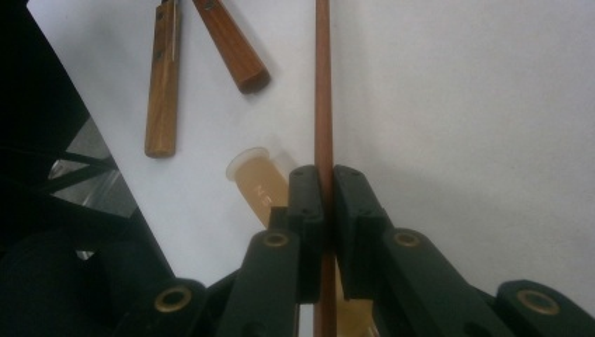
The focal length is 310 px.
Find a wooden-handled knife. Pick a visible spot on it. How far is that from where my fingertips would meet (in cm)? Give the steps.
Where the fingertips would meet: at (321, 186), depth ≈ 11.2 cm
Wooden-handled knife: at (162, 115), depth ≈ 17.0 cm
Forward = object depth - fingertip depth = 17.0 - 11.2 = 5.8 cm
Right of the fingertips ≈ -8.4 cm
Down from the fingertips ≈ -3.6 cm
Total distance = sqrt(forward^2 + right^2 + down^2) = sqrt(5.8^2 + (-8.4)^2 + (-3.6)^2) = 10.8 cm
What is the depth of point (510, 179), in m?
0.096
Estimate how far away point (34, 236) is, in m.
0.248
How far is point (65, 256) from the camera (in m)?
0.237
